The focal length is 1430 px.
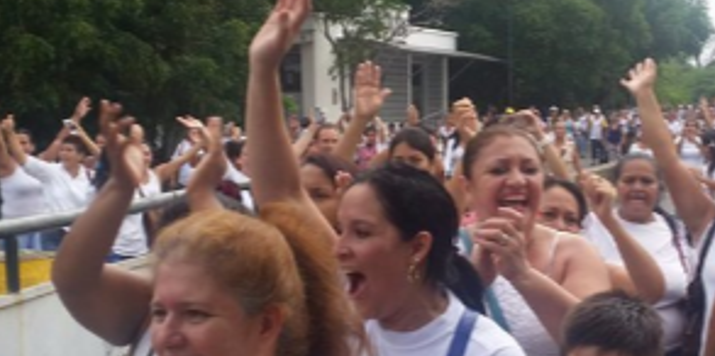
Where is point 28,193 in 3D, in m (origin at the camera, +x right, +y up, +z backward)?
(-2.69, -0.13, -11.83)

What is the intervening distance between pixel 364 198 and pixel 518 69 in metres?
64.2

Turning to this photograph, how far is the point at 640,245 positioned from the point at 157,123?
95.8 feet

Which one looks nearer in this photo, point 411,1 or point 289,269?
point 289,269

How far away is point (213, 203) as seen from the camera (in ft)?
13.3

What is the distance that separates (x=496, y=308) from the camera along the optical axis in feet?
13.7

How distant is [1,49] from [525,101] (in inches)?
1652

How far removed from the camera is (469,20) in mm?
66382

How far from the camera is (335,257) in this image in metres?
3.22

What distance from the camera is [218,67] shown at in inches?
1299

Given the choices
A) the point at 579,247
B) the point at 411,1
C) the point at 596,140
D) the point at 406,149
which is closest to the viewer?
the point at 579,247

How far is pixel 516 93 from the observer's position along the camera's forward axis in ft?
222

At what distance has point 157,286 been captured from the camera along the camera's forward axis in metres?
2.69

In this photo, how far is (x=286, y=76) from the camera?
1983 inches

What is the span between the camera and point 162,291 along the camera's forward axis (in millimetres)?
2676

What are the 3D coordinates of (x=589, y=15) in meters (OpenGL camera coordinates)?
(10.84, 7.57, -66.98)

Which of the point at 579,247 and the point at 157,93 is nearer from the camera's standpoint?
the point at 579,247

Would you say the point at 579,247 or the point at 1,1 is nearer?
the point at 579,247

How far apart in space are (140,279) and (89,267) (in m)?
0.21

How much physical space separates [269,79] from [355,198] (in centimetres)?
64

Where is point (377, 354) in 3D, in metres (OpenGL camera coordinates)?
(0.04, -0.41, -3.27)

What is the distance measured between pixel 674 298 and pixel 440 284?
2053 mm

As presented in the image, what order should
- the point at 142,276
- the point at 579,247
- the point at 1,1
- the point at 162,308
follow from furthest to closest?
the point at 1,1 → the point at 579,247 → the point at 142,276 → the point at 162,308
